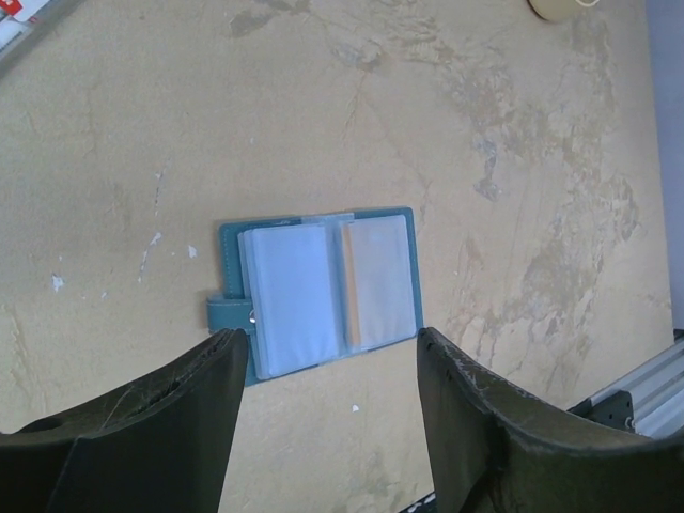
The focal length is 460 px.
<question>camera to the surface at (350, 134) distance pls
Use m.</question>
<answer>0.339 m</answer>
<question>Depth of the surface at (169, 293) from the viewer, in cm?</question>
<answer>27.2 cm</answer>
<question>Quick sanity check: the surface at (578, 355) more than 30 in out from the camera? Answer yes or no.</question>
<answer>no</answer>
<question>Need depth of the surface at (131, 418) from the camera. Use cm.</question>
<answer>7.5 cm</answer>
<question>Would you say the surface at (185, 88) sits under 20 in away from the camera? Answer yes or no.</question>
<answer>yes</answer>
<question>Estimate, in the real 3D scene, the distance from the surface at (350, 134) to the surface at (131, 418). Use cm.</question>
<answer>29.1 cm</answer>
